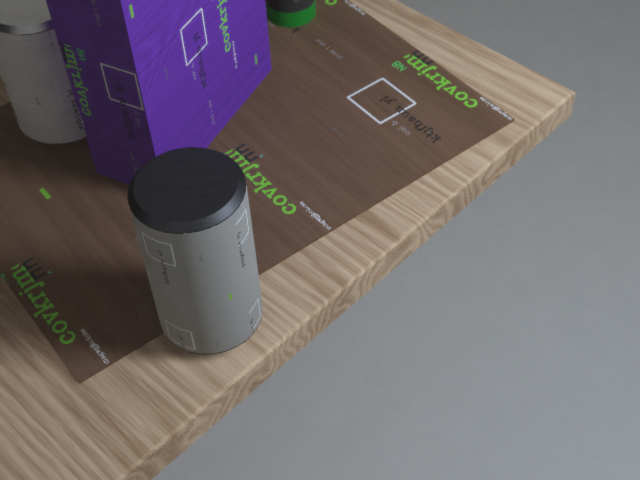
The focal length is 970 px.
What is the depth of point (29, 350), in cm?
61.7
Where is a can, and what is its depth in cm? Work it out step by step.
Position in the image: (198, 248)
Endpoints: (145, 264), (253, 237)
Size in the image = √((253 - 145)² + (264 - 237)²) = 111 px
Physical size ≈ 6.3 cm
Depth = focal length × physical size / size in the image = 970 × 6.3 / 111 = 55.1 cm
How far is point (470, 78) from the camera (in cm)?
77.7
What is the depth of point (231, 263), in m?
0.550
